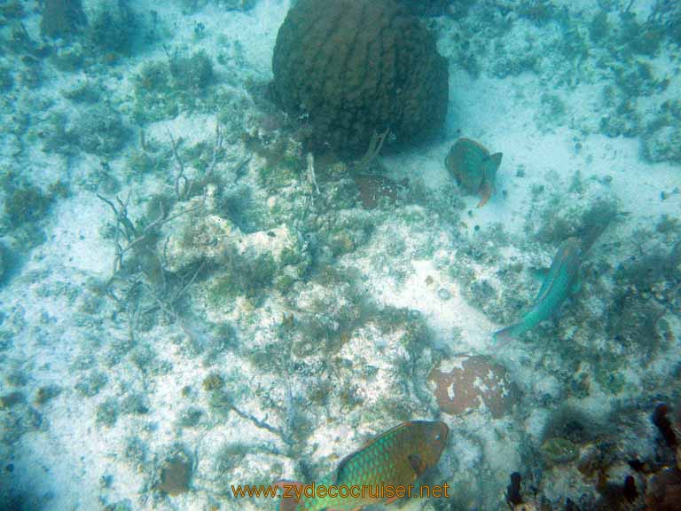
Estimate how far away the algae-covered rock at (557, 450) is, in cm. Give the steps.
Endpoints: (540, 450), (579, 450)
Actual size ≈ 37.1 cm
Size in pixels = 579 − 540 = 39 px
Focal length ≈ 330 px
Depth = focal length × actual size / size in pixels = 330 × 37.1 / 39 = 313.9 cm
